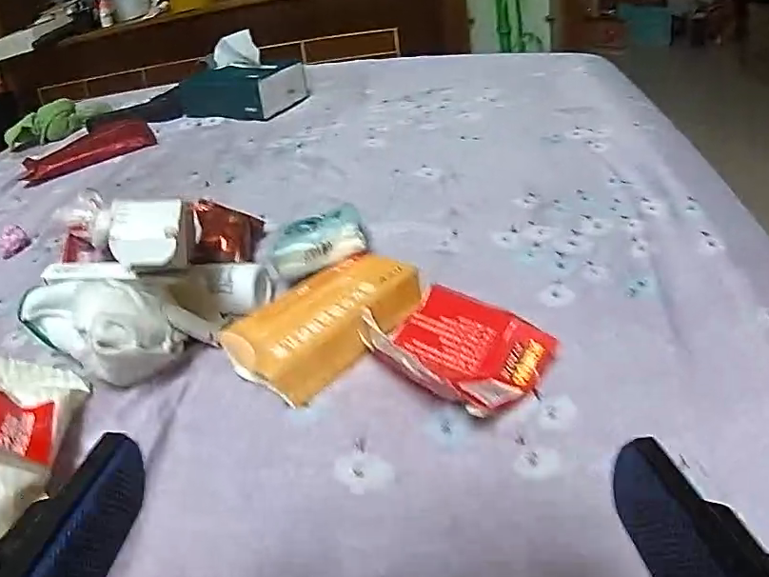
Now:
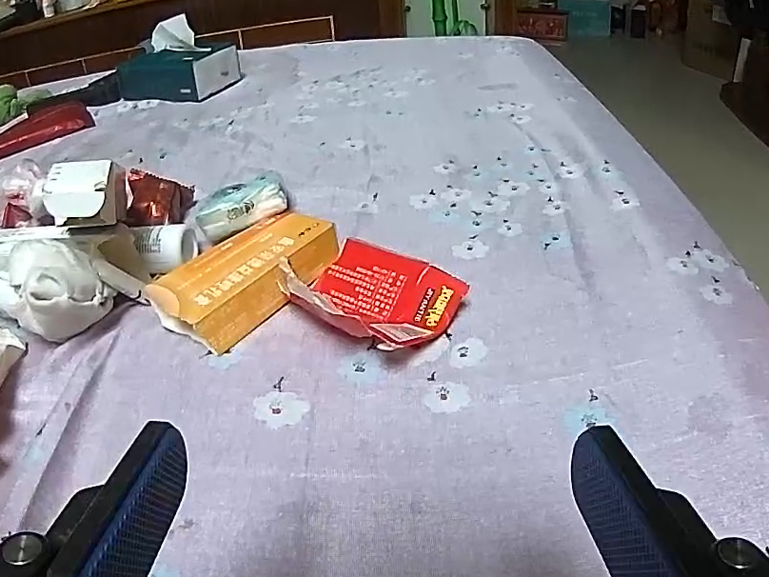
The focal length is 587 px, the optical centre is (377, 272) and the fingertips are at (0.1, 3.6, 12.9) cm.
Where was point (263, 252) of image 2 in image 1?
[343, 299]
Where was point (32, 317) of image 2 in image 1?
[99, 364]
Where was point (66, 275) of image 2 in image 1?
[134, 322]
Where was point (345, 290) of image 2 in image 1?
[429, 341]
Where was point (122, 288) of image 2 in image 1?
[192, 331]
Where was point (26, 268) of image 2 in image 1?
[91, 312]
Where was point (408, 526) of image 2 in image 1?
out of view
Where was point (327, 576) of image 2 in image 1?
out of view
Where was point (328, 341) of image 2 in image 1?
[411, 396]
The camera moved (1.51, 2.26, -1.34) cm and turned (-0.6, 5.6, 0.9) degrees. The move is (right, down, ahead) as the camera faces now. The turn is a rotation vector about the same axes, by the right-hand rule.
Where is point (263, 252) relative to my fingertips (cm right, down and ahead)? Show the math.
Same point in image 1: (343, 299)
Lens distortion: small
Without the rotation = (343, 299) rotated by (0.6, -5.6, -0.9) degrees = (285, 294)
Parallax in y = 294 - 252 = 42 px
Pixels from centre = 294 - 272 = 22 px
Depth = (focal length * move down - pixels from centre * move ahead) / parallax = (587 * 2.26 - 22 * (-1.34)) / 42 = (1326.62 - (-29.48)) / 42 = 1356.1 / 42 = 32.3 cm
Right of the camera = (x - centre x) * depth / focal length = (263 - 377) * 32.3 / 587 = -6.3 cm
Down from the camera = (y - centre y) * depth / focal length = (252 - 272) * 32.3 / 587 = -1.1 cm
Offset = (right, down, depth) - fingertips = (-6.3, -1.1, 32.3) - (0.1, 3.6, 12.9) = (-6.4, -4.7, 19.4) cm
Would the fingertips close on that exact spot? no
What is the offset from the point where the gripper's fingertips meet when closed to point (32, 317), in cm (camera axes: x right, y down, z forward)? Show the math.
Same point in image 1: (99, 364)
Lens distortion: too large to triangulate
Depth ~ 27.4 cm
Right of the camera ~ -18.4 cm
Down from the camera ~ 2.4 cm
Offset = (right, down, depth) - fingertips = (-18.4, 2.4, 27.4) - (0.1, 3.6, 12.9) = (-18.5, -1.2, 14.5) cm
Would the fingertips close on that exact spot? no
